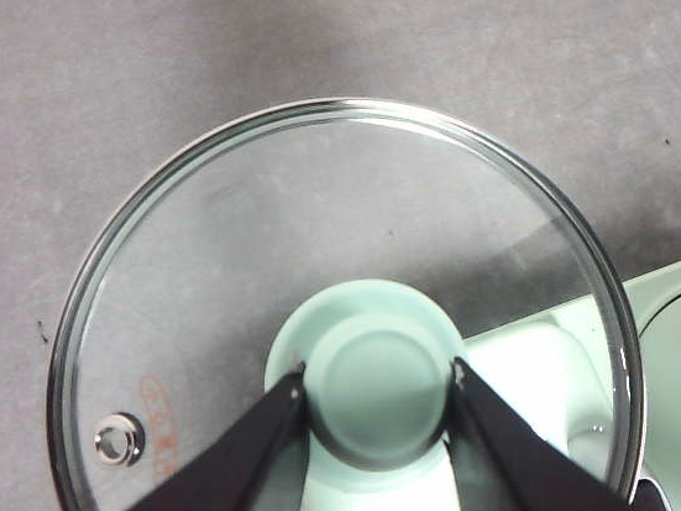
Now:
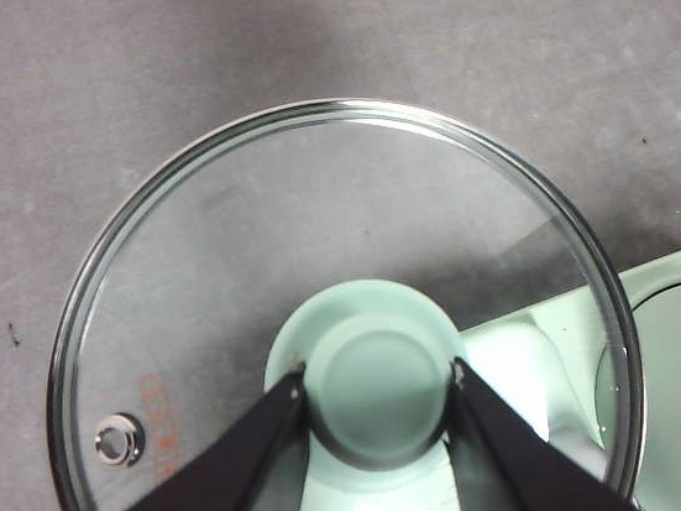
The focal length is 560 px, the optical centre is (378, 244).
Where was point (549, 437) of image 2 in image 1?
[571, 437]
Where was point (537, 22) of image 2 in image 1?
[559, 23]
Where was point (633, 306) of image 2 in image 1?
[659, 306]
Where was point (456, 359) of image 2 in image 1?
on the gripper
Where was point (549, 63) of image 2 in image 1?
[571, 64]
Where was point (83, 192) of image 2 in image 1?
[111, 192]
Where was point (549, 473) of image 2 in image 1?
on the gripper
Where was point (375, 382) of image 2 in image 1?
moved
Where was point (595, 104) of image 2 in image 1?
[617, 105]
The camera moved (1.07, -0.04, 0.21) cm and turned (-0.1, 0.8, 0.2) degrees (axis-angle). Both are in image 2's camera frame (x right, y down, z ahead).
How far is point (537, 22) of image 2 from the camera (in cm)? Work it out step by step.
Match in image 1: (559, 23)
Lens distortion: small
Without the rotation = (559, 23) rotated by (0.1, -0.8, -0.2) degrees = (550, 22)
Parallax in x = 550 - 537 = 13 px
Pixels from centre = 550 - 378 = 172 px
Depth = (focal length × move right - pixels from centre × move ahead) / parallax = (560 × 1.07 - 172 × 0.21) / 13 = (599.2 - 36.12) / 13 = 563.08 / 13 = 43.3 cm
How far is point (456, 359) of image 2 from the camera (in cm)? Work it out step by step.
Match in image 1: it moves with the camera, so can't triangulate
Estimated depth ≈ 11.6 cm
